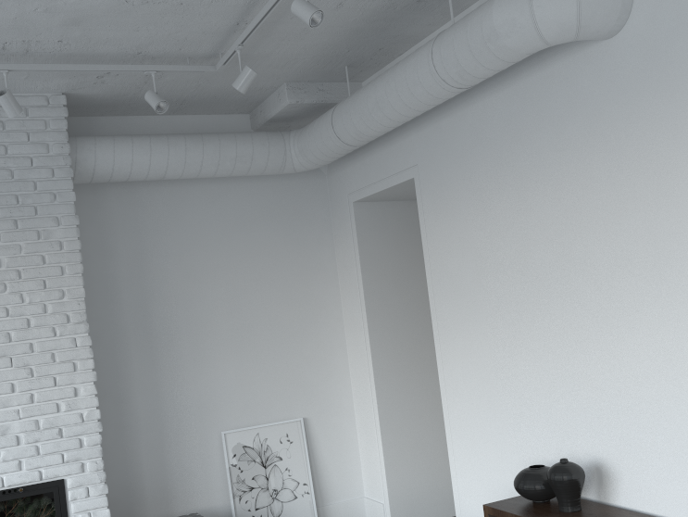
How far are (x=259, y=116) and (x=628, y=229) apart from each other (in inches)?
128

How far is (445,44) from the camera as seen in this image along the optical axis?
3996 mm

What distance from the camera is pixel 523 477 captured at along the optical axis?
3.96m

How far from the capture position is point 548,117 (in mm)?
4026

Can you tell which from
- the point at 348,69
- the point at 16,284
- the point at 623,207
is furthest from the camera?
the point at 348,69

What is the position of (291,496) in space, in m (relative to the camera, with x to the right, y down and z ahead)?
(-0.39, 1.76, 6.03)

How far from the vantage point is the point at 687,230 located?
3311 mm

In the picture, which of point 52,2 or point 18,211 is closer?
point 52,2

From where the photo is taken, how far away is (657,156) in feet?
11.2

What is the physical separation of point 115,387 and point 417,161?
2.59 meters

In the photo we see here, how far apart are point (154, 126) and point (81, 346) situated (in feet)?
5.86

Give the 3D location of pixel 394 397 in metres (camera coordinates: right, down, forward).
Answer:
(0.38, 1.04, 6.10)

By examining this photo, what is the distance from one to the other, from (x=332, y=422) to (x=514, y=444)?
209 centimetres

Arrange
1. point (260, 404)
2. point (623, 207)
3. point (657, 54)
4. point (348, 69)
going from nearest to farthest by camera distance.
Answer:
point (657, 54)
point (623, 207)
point (348, 69)
point (260, 404)

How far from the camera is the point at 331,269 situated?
644 centimetres

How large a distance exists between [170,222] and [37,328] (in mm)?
1353

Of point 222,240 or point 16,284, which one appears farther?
point 222,240

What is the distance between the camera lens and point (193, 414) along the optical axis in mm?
5874

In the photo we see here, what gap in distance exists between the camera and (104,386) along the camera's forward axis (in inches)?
222

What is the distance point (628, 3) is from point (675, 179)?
77cm

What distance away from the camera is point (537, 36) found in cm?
354

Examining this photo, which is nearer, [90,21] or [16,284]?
[90,21]

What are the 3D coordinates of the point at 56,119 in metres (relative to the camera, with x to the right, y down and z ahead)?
(-1.80, -0.87, 5.14)
